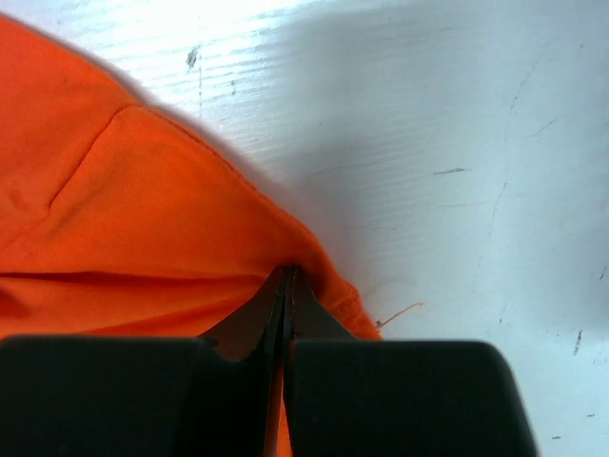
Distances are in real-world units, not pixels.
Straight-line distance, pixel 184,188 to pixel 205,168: 1 cm.
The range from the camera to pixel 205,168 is 13 cm.
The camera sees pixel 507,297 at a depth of 16 cm.
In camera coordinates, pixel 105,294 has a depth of 14 cm.
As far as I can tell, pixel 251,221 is 14 cm from the camera.
